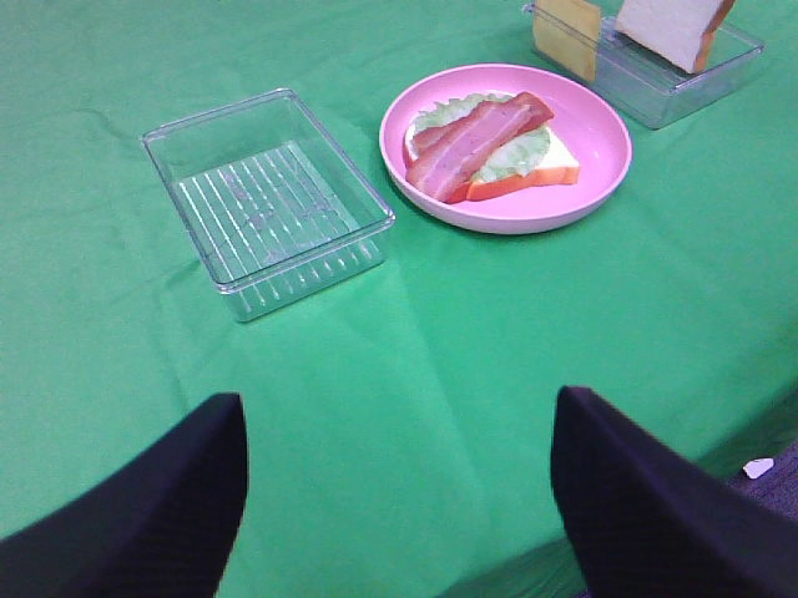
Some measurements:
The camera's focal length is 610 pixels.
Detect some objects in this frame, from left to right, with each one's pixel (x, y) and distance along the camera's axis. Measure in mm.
1. clear plastic container: [277, 214]; 506 mm
2. bacon slice: [422, 141]; 519 mm
3. green lettuce leaf: [444, 113]; 546 mm
4. bacon slice: [466, 143]; 512 mm
5. green lettuce leaf: [521, 153]; 511 mm
6. bread slice: [559, 166]; 510 mm
7. pink plate: [586, 123]; 557 mm
8. clear plastic container: [634, 79]; 567 mm

